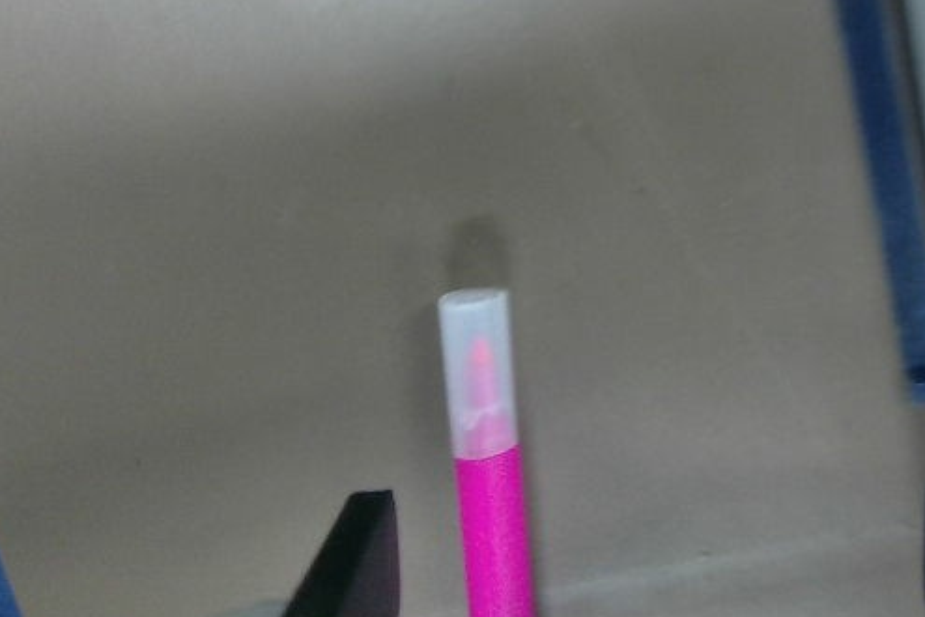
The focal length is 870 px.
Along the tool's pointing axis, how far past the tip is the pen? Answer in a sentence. Along where the gripper points, the separation between its tips and the pen is 3.9cm.
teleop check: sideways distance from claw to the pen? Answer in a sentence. The side offset from the fingertips to the pen works out to 3.5cm left.
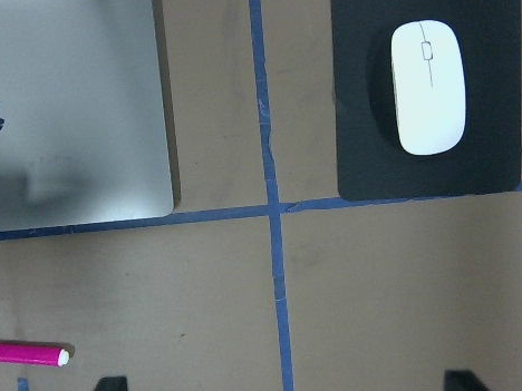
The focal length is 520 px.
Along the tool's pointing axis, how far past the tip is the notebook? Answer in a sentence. Along where the gripper points, the separation between its tips and the notebook is 29.7cm.
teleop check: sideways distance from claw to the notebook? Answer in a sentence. The side offset from the fingertips to the notebook works out to 19.7cm left.
